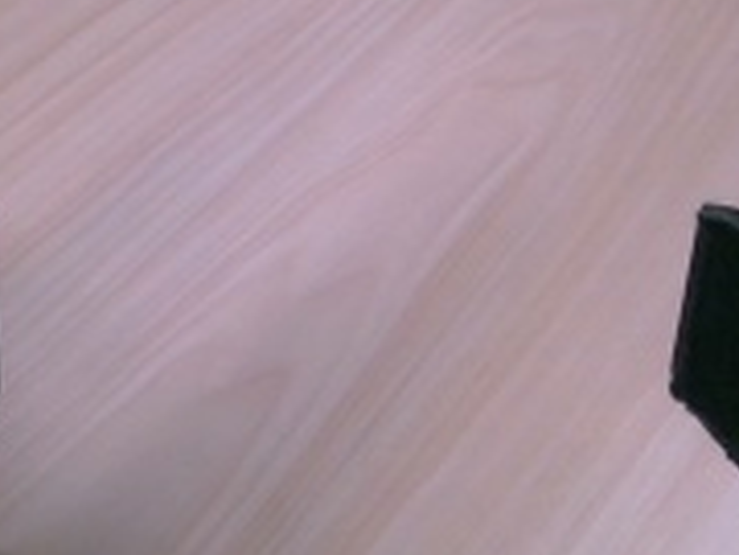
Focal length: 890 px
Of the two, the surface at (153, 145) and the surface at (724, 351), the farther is the surface at (153, 145).
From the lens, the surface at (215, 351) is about 25.7 cm away.
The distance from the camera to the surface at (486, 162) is 29.3 cm.
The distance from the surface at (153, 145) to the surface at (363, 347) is 9.3 cm.
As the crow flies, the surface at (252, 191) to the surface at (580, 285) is 10.4 cm.
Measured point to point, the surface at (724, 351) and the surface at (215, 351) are 18.0 cm apart.
